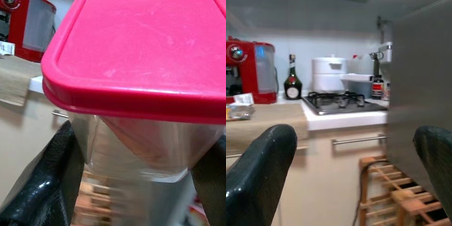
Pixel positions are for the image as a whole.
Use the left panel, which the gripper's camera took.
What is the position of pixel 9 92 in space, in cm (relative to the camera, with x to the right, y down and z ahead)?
(-30.4, -6.0, 57.0)

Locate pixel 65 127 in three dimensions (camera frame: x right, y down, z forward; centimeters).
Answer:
(-2.0, 0.6, 8.0)

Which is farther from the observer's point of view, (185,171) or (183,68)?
(185,171)

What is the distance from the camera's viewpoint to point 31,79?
573 millimetres

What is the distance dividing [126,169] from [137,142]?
0.028m

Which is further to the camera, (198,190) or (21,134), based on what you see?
(21,134)

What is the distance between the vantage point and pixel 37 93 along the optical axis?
1.944ft

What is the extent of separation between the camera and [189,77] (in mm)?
51

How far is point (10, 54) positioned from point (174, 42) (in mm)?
950

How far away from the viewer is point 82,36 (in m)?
0.061

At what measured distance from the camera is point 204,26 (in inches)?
2.51

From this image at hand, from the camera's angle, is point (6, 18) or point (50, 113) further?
point (6, 18)

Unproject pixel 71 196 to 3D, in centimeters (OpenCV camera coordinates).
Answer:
(-1.5, 3.1, 7.1)

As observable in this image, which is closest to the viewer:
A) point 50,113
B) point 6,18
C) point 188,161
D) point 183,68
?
point 183,68

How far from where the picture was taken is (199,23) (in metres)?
0.065

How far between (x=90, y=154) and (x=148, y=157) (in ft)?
0.082

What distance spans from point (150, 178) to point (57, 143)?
5.3 centimetres

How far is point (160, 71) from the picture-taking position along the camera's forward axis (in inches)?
2.08

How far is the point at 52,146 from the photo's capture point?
0.068 m

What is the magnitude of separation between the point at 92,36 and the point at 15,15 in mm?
950

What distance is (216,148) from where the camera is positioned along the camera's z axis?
68mm

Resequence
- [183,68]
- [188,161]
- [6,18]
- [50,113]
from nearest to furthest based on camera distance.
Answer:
1. [183,68]
2. [188,161]
3. [50,113]
4. [6,18]
